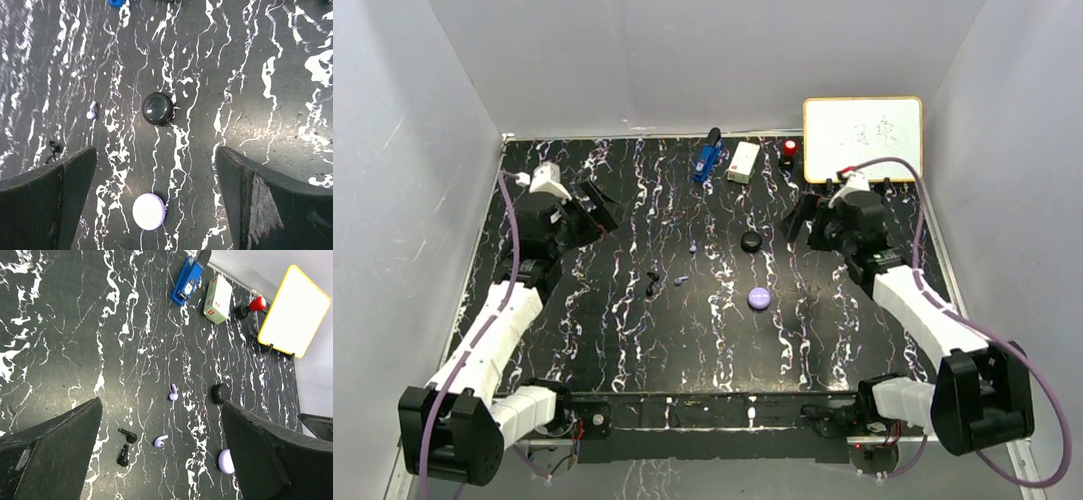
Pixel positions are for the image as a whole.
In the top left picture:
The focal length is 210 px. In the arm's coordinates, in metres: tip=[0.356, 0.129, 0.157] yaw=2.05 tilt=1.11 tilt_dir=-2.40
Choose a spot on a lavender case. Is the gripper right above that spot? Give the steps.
Lavender case: pixel (149, 211)
Spot straight below the gripper: (207, 155)
Offset right in the image ≈ -0.080 m
Offset up in the image ≈ -0.076 m
Image right, in the arm's axes = (cos(yaw), sin(yaw)) = (cos(2.05), sin(2.05)) = (-0.461, 0.887)
Image up, in the arm's axes = (-sin(yaw), cos(yaw)) = (-0.887, -0.461)
Move = offset right × image right + offset up × image up = -0.080 × (-0.461, 0.887) + (-0.076) × (-0.887, -0.461) = (0.104, -0.036) m
New position = tip + move = (0.356, 0.129) + (0.104, -0.036) = (0.460, 0.093) m
Length of the move = √(0.104² + (-0.036)²) = 0.110 m
Lined up (within 0.02 m)? 0.110 ≥ 0.02, so no
